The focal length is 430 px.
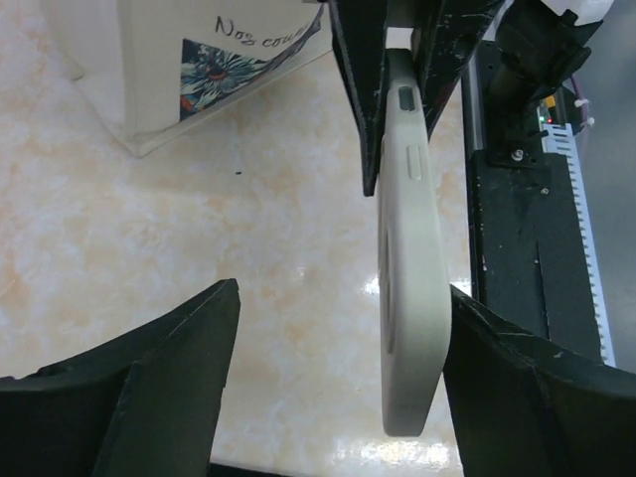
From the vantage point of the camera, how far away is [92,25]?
1.314ft

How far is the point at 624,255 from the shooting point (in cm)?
46.0

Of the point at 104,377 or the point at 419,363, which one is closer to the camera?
the point at 104,377

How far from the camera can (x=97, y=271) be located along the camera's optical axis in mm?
428

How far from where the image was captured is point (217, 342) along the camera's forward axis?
126mm

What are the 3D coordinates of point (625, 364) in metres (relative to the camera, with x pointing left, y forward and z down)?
(-0.306, 0.412, 0.125)

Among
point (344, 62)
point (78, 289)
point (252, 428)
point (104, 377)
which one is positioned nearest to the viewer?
point (104, 377)

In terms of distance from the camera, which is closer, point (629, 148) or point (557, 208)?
point (557, 208)

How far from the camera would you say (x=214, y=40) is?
1.213 ft

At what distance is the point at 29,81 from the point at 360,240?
0.434 meters

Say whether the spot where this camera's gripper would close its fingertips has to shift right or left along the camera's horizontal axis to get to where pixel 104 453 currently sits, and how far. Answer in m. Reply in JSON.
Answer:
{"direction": "left", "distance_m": 0.038}

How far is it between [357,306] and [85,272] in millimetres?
269

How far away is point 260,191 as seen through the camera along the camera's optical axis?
0.473 m

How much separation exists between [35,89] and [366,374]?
1.627 ft

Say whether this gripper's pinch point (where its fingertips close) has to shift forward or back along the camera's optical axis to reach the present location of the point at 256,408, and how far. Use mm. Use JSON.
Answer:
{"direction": "forward", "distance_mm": 236}

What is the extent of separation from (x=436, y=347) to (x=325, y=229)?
0.365 meters

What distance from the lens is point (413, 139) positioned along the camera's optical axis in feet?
0.443

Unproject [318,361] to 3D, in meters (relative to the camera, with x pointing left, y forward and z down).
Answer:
(-0.001, 0.405, 0.116)

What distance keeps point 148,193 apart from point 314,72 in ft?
0.834

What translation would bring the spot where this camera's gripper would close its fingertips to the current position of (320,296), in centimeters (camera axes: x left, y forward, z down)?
(0.2, 28.1, 3.9)

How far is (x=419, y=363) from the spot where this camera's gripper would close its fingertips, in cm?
5.3

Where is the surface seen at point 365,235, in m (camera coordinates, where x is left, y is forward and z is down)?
(-0.051, 0.460, -0.004)

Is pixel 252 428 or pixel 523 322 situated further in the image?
pixel 523 322

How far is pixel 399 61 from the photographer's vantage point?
168 mm

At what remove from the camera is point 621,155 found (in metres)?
0.516

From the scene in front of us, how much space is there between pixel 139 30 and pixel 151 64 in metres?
0.034

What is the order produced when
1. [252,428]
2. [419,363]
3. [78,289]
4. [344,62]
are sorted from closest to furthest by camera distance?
[419,363]
[344,62]
[252,428]
[78,289]
